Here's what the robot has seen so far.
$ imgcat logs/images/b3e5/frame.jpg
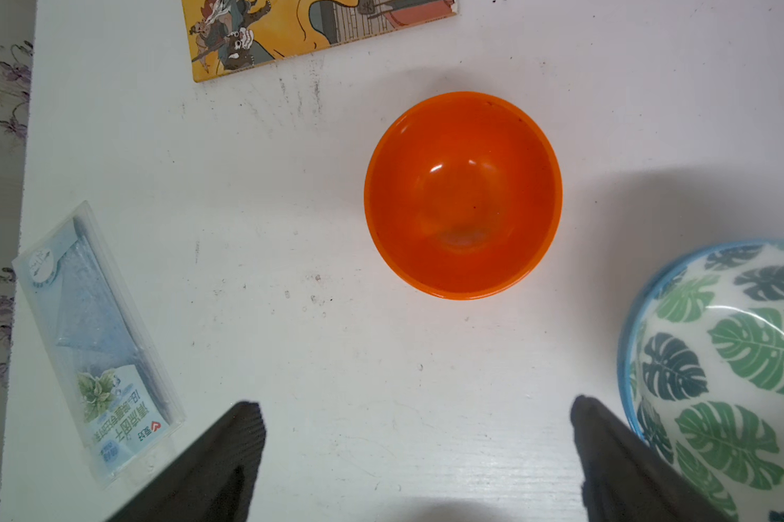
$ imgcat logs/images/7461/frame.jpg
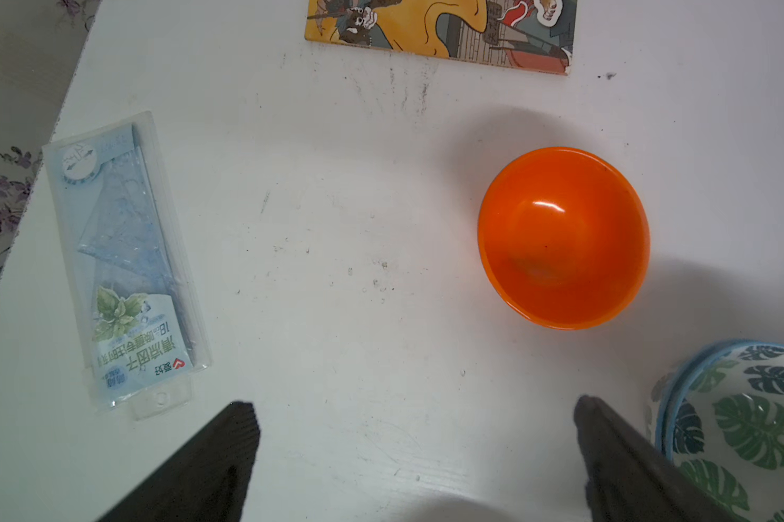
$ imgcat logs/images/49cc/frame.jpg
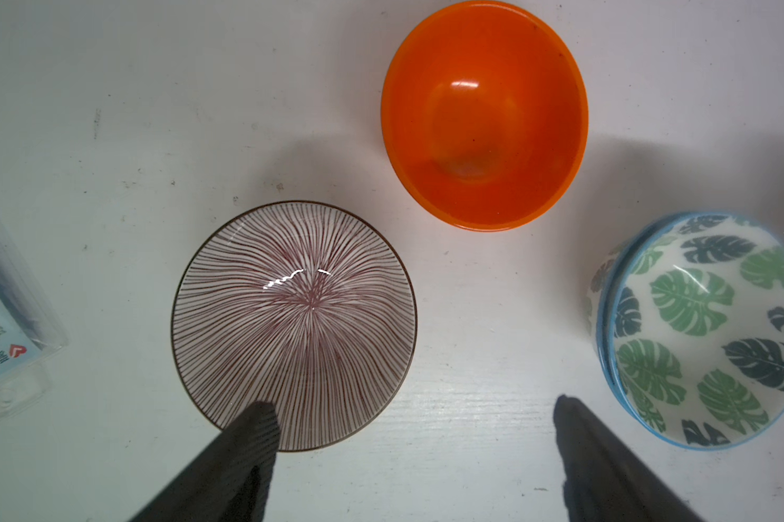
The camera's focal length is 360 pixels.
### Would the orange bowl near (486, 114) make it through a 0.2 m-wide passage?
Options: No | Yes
Yes

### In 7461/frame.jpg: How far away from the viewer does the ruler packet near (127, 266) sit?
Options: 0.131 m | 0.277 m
0.277 m

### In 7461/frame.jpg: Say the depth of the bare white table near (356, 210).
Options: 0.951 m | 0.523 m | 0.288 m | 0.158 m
0.288 m

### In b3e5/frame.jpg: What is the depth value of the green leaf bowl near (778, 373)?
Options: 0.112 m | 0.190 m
0.190 m

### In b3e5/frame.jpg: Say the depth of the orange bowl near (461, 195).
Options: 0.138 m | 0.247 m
0.247 m

